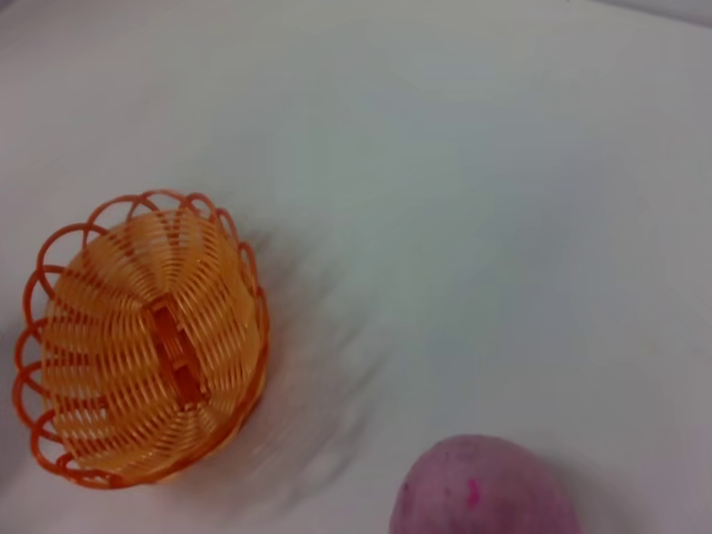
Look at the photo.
Q: Is the spot at x=617, y=485 farther from the camera than the spot at x=426, y=81, or is it the other way around?
Options: the spot at x=617, y=485 | the spot at x=426, y=81
A: the spot at x=426, y=81
Q: Give the depth of the spot at x=576, y=237 relative to the camera.
Options: 316.1 cm | 69.2 cm | 32.4 cm | 147.9 cm
A: 32.4 cm
Q: Is the distance from the camera to the peach near x=485, y=487 smaller than the distance from the camera to the spot at x=436, y=208?
Options: Yes | No
A: Yes
